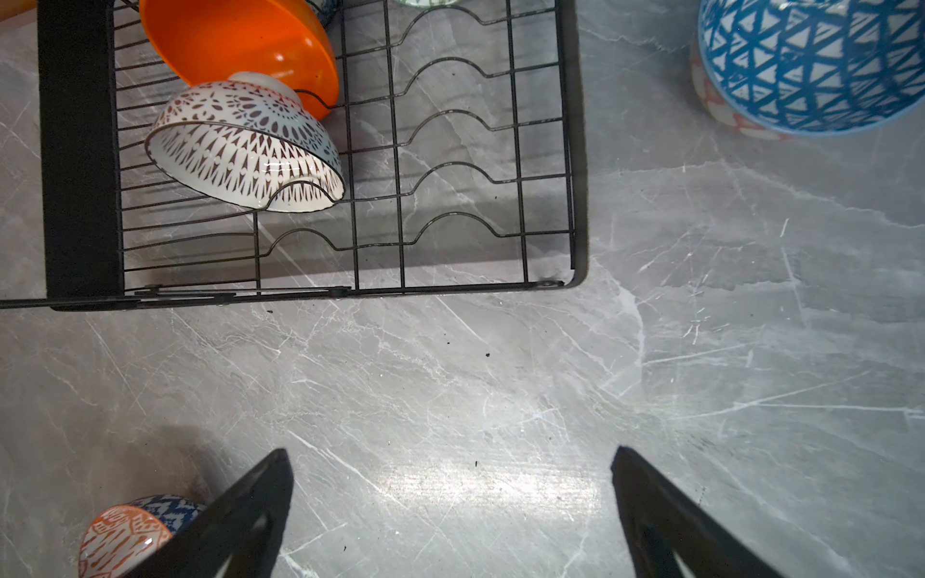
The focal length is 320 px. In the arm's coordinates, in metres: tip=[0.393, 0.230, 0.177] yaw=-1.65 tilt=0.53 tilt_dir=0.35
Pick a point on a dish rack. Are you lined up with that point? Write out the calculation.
Dish rack: pixel (454, 123)
Going straight down, the gripper lands at: (497, 352)
Gap right in the picture ≈ -0.034 m
Gap up in the picture ≈ 0.170 m
Picture right, in the arm's axes = (cos(yaw), sin(yaw)) = (cos(-1.65), sin(-1.65)) = (-0.079, -0.997)
Picture up, in the arm's axes = (-sin(yaw), cos(yaw)) = (0.997, -0.079)
Move = gap right × picture right + gap up × picture up = -0.034 × (-0.079, -0.997) + 0.170 × (0.997, -0.079) = (0.172, 0.020) m
New position = tip + move = (0.393, 0.230) + (0.172, 0.020) = (0.565, 0.250) m
Distance to move = √(0.172² + 0.020²) = 0.173 m
Lined up (within 0.02 m)? 0.173 ≥ 0.02, so no
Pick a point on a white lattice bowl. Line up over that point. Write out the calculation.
White lattice bowl: pixel (235, 139)
Going straight down, the gripper lands at: (497, 352)
Gap right in the picture ≈ -0.192 m
Gap up in the picture ≈ 0.152 m
Picture right, in the arm's axes = (cos(yaw), sin(yaw)) = (cos(-1.65), sin(-1.65)) = (-0.079, -0.997)
Picture up, in the arm's axes = (-sin(yaw), cos(yaw)) = (0.997, -0.079)
Move = gap right × picture right + gap up × picture up = -0.192 × (-0.079, -0.997) + 0.152 × (0.997, -0.079) = (0.167, 0.179) m
New position = tip + move = (0.393, 0.230) + (0.167, 0.179) = (0.560, 0.409) m
Distance to move = √(0.167² + 0.179²) = 0.245 m
Lined up before the move (within 0.02 m)? 0.245 ≥ 0.02, so no
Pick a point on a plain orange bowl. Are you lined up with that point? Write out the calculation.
Plain orange bowl: pixel (213, 39)
Going straight down, the gripper lands at: (497, 352)
Gap right in the picture ≈ -0.185 m
Gap up in the picture ≈ 0.206 m
Picture right, in the arm's axes = (cos(yaw), sin(yaw)) = (cos(-1.65), sin(-1.65)) = (-0.079, -0.997)
Picture up, in the arm's axes = (-sin(yaw), cos(yaw)) = (0.997, -0.079)
Move = gap right × picture right + gap up × picture up = -0.185 × (-0.079, -0.997) + 0.206 × (0.997, -0.079) = (0.220, 0.168) m
New position = tip + move = (0.393, 0.230) + (0.220, 0.168) = (0.613, 0.398) m
Distance to move = √(0.220² + 0.168²) = 0.277 m
Lined up (within 0.02 m)? 0.277 ≥ 0.02, so no
